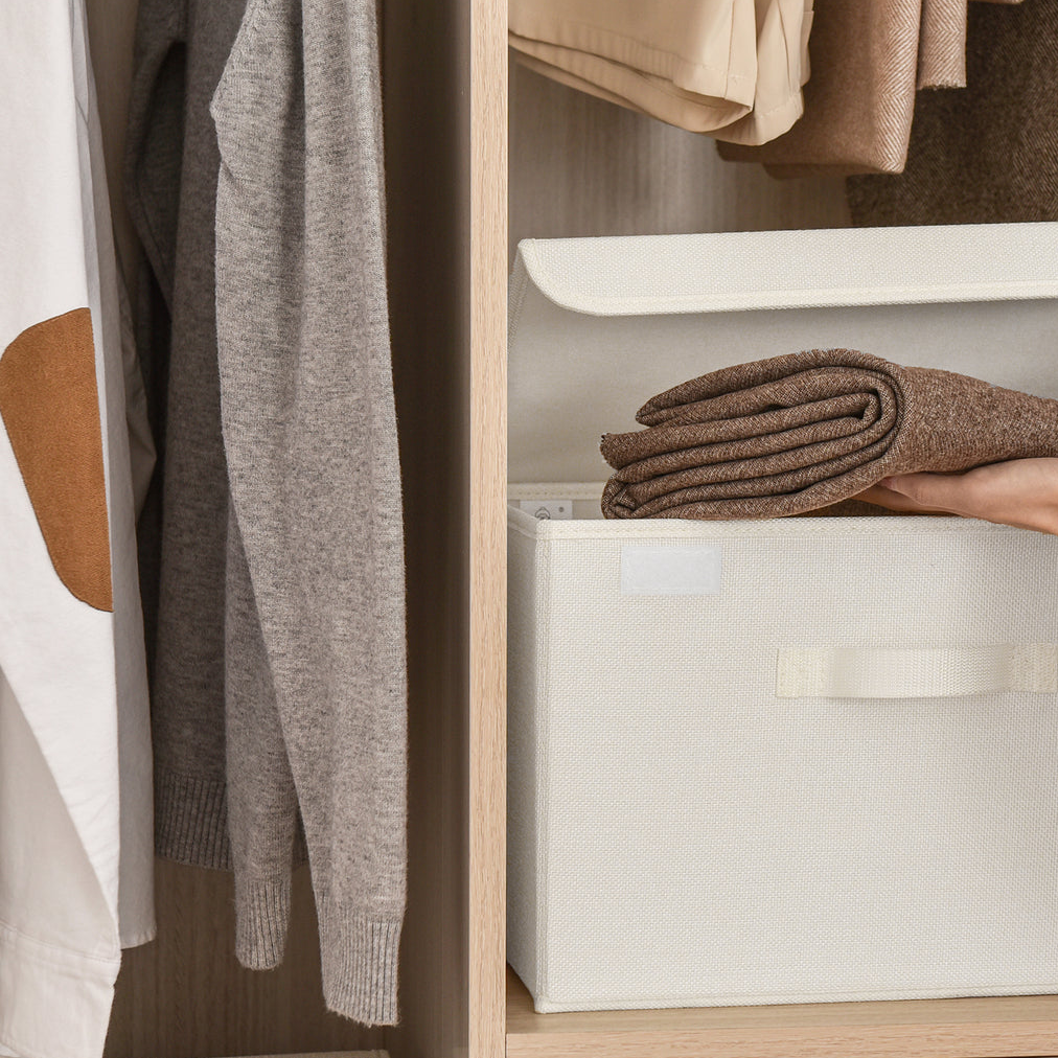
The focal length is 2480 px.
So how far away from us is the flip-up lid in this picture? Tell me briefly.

It's roughly 1.35 meters from the lens.

